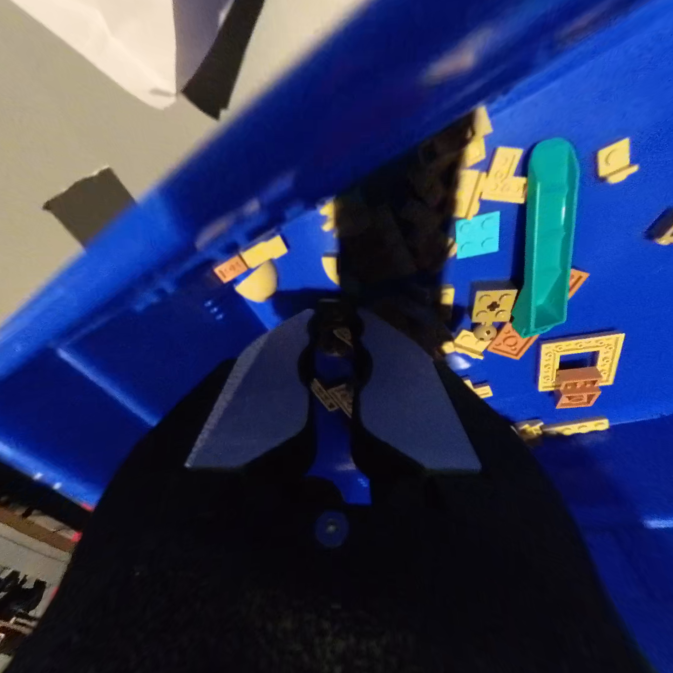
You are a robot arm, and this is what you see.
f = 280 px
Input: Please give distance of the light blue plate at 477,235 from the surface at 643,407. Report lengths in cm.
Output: around 14.4 centimetres
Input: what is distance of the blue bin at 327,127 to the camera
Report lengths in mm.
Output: around 37 millimetres
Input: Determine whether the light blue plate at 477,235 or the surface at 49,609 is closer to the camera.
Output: the surface at 49,609
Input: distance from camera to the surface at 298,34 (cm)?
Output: around 9.2 centimetres
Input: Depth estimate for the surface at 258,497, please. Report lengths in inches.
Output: around 2.2 inches
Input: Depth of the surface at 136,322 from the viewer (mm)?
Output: around 98 millimetres
